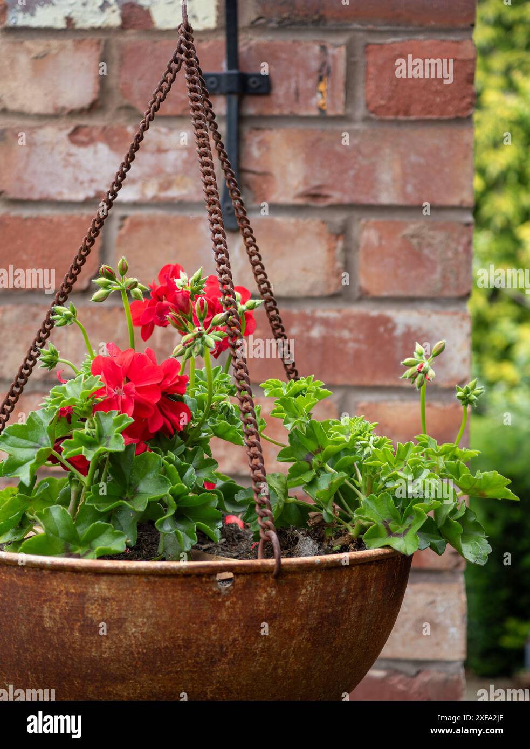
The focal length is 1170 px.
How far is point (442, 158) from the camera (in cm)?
127.2
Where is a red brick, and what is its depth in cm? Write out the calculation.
Pixel: (360, 165)
Endpoints: (243, 165), (470, 165)
Size in the image = 470 - 243 = 227 px
Physical size ≈ 24.7 cm
Depth = focal length * physical size / size in the image = 1170 * 24.7 / 227 = 127.3 cm
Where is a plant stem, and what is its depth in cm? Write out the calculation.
Pixel: (209, 393)
Endpoints: (199, 435), (207, 349)
Size in the image = sqrt((207 - 199)^2 + (435 - 349)^2) = 86 px
Physical size ≈ 6.6 cm
Depth = focal length * physical size / size in the image = 1170 * 6.6 / 86 = 89.8 cm
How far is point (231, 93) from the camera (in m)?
1.253
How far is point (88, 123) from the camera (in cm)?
128.4
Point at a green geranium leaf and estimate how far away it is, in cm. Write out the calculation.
Pixel: (130, 482)
Endpoints: (88, 503), (161, 466)
Size in the image = sqrt((161 - 88)^2 + (503 - 466)^2) = 82 px
Physical size ≈ 6.0 cm
Depth = focal length * physical size / size in the image = 1170 * 6.0 / 82 = 85.6 cm
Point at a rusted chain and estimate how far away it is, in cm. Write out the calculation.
Pixel: (227, 297)
Endpoints: (182, 23), (276, 574)
Size in the image = sqrt((276 - 182)^2 + (574 - 23)^2) = 559 px
Physical size ≈ 41.1 cm
Depth = focal length * physical size / size in the image = 1170 * 41.1 / 559 = 86.0 cm
